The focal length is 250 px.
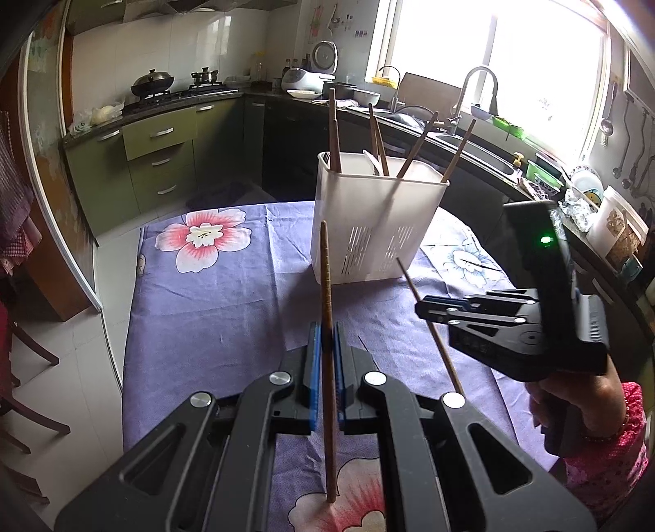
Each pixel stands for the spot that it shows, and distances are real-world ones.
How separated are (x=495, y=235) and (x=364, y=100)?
0.982m

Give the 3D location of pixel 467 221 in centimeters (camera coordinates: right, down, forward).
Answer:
(51.4, -17.0, 79.9)

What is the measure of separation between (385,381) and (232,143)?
192.2 centimetres

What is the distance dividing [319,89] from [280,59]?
843 mm

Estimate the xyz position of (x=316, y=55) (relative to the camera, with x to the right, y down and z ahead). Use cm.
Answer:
(-6.1, -148.7, 129.3)

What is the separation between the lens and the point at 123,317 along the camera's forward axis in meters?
0.962

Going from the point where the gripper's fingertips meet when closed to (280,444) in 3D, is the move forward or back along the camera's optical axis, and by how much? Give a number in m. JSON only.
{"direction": "forward", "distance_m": 0.057}

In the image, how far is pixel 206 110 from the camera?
4.203 ft

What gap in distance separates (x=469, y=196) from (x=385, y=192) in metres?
0.697

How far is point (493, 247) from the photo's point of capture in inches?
29.85

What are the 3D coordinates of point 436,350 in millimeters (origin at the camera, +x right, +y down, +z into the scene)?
(138, 102, 278)

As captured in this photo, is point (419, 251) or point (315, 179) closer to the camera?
point (419, 251)

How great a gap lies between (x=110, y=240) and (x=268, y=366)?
1.840 metres

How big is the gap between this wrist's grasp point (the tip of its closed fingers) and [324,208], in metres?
0.154

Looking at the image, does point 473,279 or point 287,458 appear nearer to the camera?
point 287,458

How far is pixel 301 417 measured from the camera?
2.61 inches

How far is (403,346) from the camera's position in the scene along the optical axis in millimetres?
280

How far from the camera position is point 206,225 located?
39.7cm

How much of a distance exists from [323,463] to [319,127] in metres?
1.273

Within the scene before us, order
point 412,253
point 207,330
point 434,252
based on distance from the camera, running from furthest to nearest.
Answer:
1. point 434,252
2. point 412,253
3. point 207,330

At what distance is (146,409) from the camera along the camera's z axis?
17.9 centimetres

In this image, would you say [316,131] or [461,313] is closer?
[461,313]

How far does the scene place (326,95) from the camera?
120.3 centimetres

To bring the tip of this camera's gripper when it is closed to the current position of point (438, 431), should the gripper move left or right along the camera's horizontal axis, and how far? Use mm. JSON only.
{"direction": "right", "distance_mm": 35}

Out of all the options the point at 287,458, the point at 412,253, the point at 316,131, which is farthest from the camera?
the point at 316,131

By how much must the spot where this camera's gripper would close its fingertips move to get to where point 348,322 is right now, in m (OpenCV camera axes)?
(0.028, 0.030, 0.166)

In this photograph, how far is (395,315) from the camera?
311 millimetres
